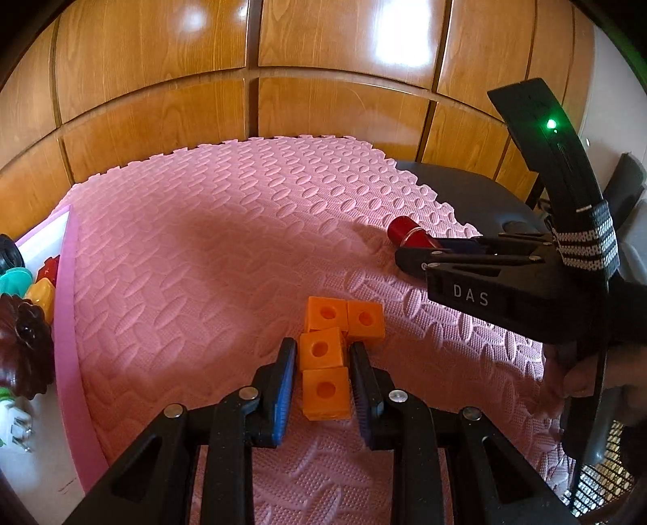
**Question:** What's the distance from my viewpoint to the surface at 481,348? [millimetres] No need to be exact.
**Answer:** around 139 mm

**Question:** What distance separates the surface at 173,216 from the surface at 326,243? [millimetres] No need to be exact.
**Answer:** around 150 mm

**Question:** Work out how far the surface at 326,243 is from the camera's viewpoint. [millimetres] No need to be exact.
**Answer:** around 195 mm

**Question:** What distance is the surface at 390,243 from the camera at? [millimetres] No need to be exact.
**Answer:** around 204 mm

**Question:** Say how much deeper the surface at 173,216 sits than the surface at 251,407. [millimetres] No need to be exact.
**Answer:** around 132 mm

